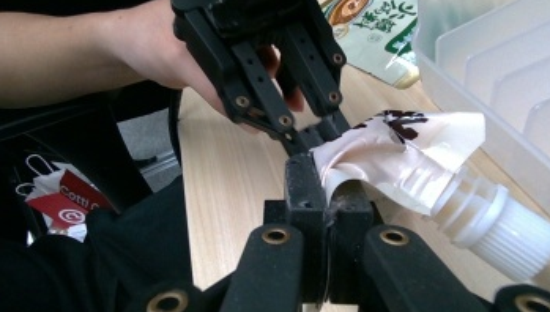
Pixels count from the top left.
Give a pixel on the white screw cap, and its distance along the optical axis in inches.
(500, 229), 4 inches
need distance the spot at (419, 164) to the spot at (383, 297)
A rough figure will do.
2 inches
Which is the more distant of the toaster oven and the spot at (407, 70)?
I can't tell, because I don't see any toaster oven.
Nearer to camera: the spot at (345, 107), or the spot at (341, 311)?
The spot at (341, 311)
